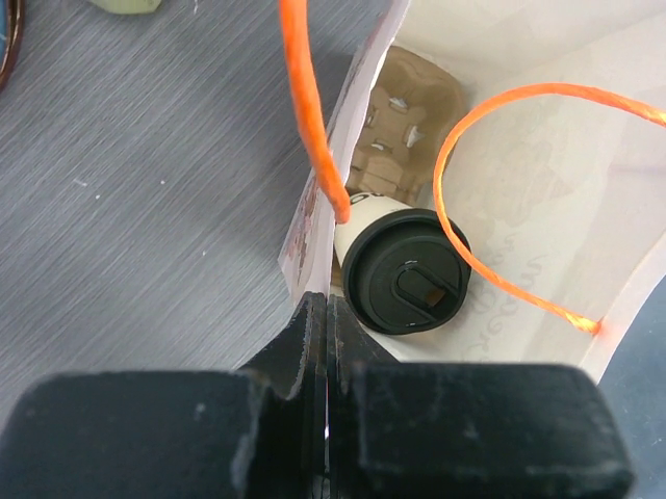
| straight-line distance point (x=426, y=451) to the cardboard carrier located at (x=408, y=120) | 36.5 centimetres |
| depth of the cardboard carrier located at (x=408, y=120) | 36.5 centimetres |
| point (x=358, y=238) / point (x=142, y=251) distance | 21.6 centimetres |
| camera range to point (x=142, y=251) | 36.9 centimetres |
| point (x=514, y=151) depth value | 28.5 centimetres |
| greater camera distance (point (x=508, y=192), point (x=426, y=451)) | point (x=508, y=192) |
| camera range to point (x=634, y=73) | 20.0 centimetres |
